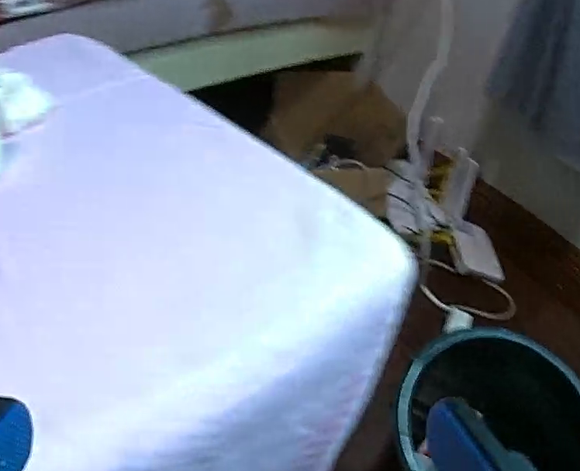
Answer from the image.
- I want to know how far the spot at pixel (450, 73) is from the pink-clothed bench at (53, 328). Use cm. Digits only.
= 100.7
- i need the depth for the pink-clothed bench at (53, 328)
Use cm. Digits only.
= 20.1
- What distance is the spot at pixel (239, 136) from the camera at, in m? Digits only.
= 0.339
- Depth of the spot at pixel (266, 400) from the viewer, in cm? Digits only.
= 21.0
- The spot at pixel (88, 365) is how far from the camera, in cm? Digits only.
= 18.9
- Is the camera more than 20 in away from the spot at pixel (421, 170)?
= yes
